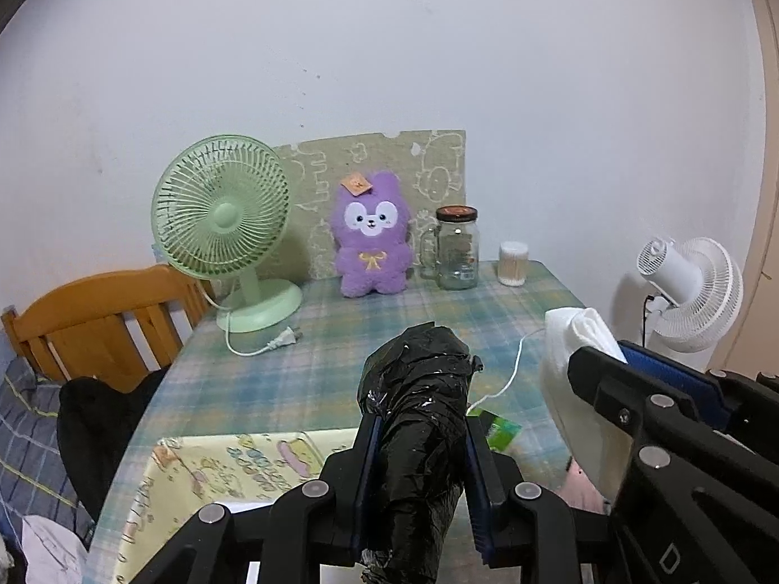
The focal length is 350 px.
Listing the white fan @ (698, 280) and the purple plush toy by position from left to right, someone accidentally reversed the order. Which ended up first, the white fan or the purple plush toy?
A. the purple plush toy
B. the white fan
=> B.
If one person said the white fan is left of the purple plush toy and another said the purple plush toy is left of the white fan, which claim would be wrong, the second claim or the first claim?
A. the second claim
B. the first claim
=> B.
